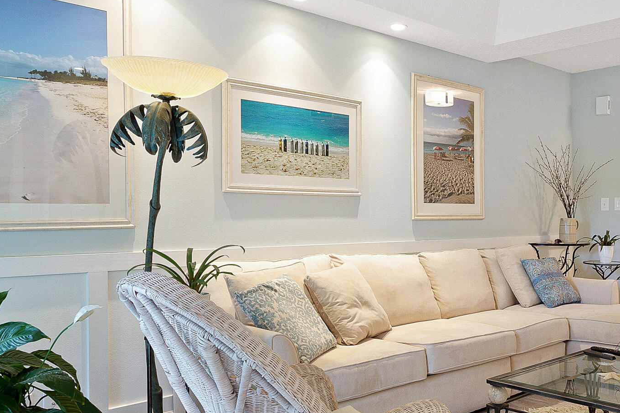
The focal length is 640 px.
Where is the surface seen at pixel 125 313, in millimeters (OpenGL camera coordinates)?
(-878, -535, -3418)

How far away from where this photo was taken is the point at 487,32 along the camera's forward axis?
440 cm

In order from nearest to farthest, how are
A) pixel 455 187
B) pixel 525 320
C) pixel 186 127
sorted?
pixel 186 127 < pixel 525 320 < pixel 455 187

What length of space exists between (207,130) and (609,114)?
3669mm

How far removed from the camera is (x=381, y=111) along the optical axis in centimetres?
438

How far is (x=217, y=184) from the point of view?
368cm

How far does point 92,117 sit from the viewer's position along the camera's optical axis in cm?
332

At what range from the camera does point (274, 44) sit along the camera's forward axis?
12.8 feet

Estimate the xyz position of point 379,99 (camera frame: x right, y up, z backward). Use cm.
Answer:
(50, 73, -438)

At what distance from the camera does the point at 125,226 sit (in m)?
3.39

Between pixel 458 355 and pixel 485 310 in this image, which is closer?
pixel 458 355

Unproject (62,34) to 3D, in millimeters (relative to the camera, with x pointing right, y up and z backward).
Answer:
(-1097, 790, -3257)

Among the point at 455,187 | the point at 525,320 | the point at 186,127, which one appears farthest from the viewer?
the point at 455,187

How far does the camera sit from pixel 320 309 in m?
3.40

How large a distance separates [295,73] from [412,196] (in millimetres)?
1220

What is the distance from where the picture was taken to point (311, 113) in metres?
4.02

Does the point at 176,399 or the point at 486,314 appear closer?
the point at 176,399

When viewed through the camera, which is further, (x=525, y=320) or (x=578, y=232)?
(x=578, y=232)

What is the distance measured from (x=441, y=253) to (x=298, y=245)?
3.45 feet

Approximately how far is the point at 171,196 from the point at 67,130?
56 centimetres

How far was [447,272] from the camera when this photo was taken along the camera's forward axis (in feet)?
13.9

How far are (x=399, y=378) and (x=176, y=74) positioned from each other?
171cm

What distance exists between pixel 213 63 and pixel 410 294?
176cm
